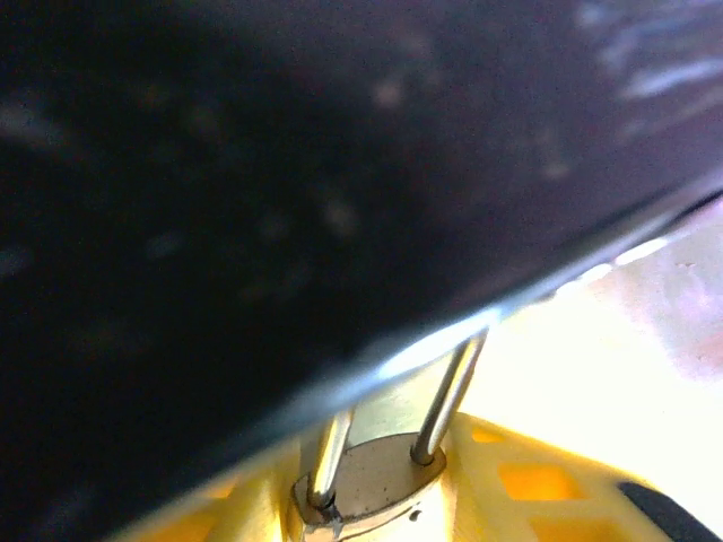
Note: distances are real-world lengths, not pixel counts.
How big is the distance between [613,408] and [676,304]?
50 millimetres

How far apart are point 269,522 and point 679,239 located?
173 mm

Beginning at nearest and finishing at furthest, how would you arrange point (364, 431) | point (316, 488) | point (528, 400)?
point (316, 488) < point (364, 431) < point (528, 400)

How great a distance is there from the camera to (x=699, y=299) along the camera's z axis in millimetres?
166

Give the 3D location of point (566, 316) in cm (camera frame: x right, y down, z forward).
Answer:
(6.3, 1.4, 13.6)

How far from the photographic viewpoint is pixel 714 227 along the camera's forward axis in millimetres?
175

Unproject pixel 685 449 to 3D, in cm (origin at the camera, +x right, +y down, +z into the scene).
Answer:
(11.2, 6.2, 15.3)

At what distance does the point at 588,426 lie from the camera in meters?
0.135

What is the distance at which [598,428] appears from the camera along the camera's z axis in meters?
0.137

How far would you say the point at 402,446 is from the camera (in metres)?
0.085

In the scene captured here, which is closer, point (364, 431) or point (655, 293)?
point (364, 431)

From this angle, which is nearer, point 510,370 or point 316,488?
point 316,488

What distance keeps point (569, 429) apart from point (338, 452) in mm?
91

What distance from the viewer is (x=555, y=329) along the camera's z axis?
13.4 centimetres

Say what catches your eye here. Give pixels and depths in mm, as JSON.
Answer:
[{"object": "brass padlock", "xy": [373, 483], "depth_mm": 80}]

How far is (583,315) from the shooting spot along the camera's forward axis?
14.0 centimetres

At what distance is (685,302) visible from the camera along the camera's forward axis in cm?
16.2
